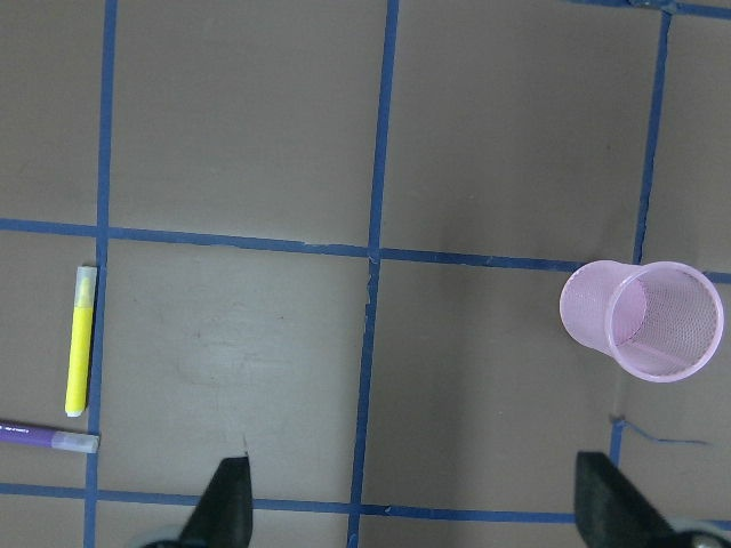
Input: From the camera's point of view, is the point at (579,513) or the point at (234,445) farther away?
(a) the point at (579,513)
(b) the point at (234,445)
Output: b
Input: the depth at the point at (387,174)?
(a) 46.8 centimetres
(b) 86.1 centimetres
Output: a
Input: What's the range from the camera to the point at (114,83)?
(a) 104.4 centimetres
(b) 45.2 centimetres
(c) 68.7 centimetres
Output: b
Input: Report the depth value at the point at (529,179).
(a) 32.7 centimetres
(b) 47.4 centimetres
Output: b
